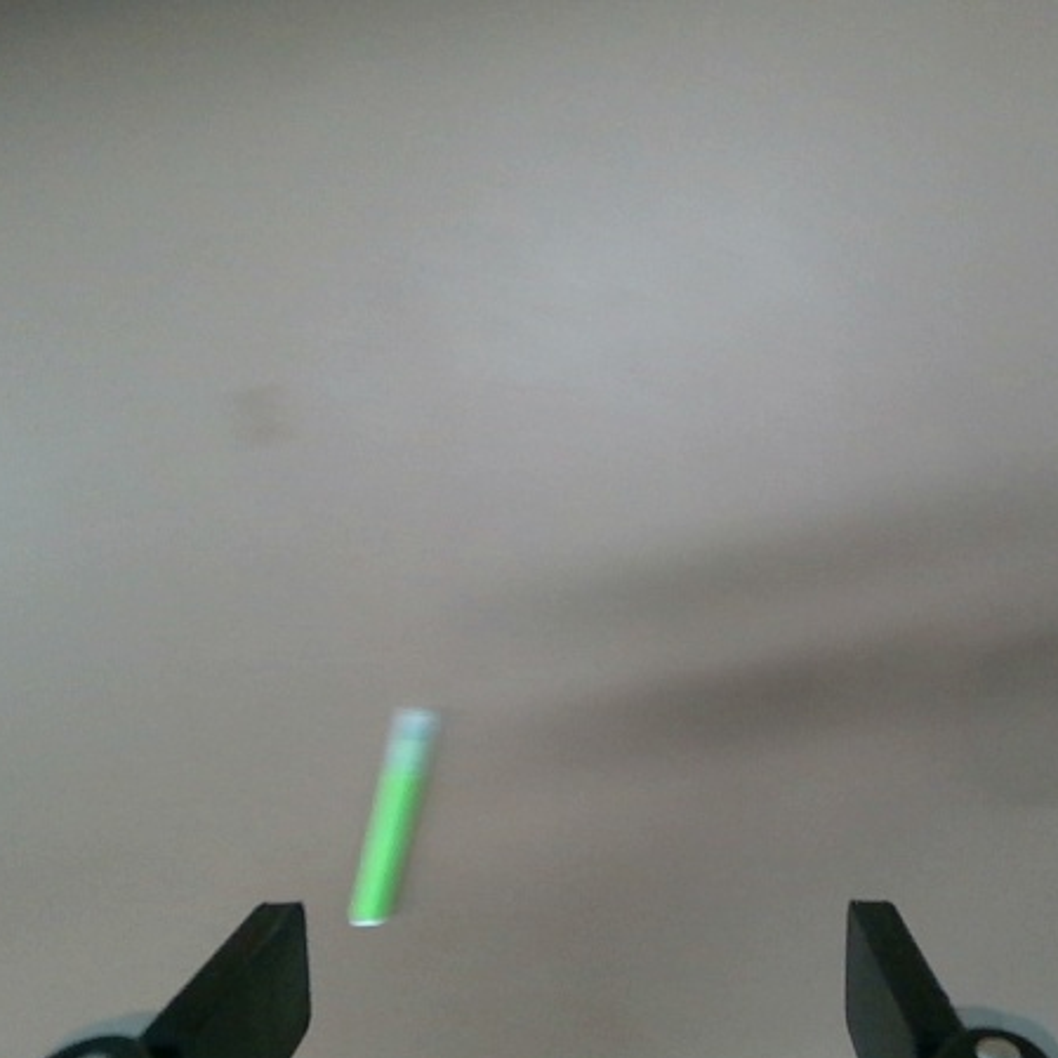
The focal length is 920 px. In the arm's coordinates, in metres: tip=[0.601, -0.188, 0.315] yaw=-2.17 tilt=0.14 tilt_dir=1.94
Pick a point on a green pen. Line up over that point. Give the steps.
Green pen: pixel (411, 731)
Where the gripper would land: (666, 570)
Error right in the image: about -0.141 m
Error up in the image: about -0.090 m
Image right, in the arm's axes = (cos(yaw), sin(yaw)) = (cos(-2.17), sin(-2.17)) = (-0.564, -0.826)
Image up, in the arm's axes = (-sin(yaw), cos(yaw)) = (0.826, -0.564)
Move = error right * image right + error up * image up = -0.141 * (-0.564, -0.826) + (-0.090) * (0.826, -0.564) = (0.005, 0.167) m
Goal = tip + move = (0.601, -0.188) + (0.005, 0.167) = (0.606, -0.021) m
Length of the move = sqrt(0.005^2 + 0.167^2) = 0.167 m
Lined up before moving (within 0.02 m)? 0.167 >= 0.02, so no
